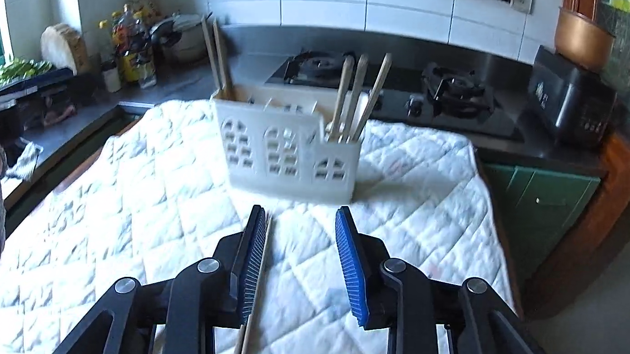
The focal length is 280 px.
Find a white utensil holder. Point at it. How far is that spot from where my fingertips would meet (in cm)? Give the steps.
Where the fingertips would meet: at (299, 221), depth ~ 12.9 cm
White utensil holder: at (276, 149), depth ~ 34.9 cm
Ahead = object depth - fingertip depth = 34.9 - 12.9 = 22.0 cm
Right of the fingertips ~ -2.7 cm
Down from the fingertips ~ -3.0 cm
Total distance = sqrt(ahead**2 + right**2 + down**2) = sqrt(22.0**2 + (-2.7)**2 + (-3.0)**2) = 22.4 cm
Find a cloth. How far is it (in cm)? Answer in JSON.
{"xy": [153, 207], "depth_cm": 37.0}
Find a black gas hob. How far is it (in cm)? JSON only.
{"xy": [446, 98], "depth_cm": 70.9}
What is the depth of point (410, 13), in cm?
88.7
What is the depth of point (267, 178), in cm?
38.1
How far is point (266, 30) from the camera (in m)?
1.04
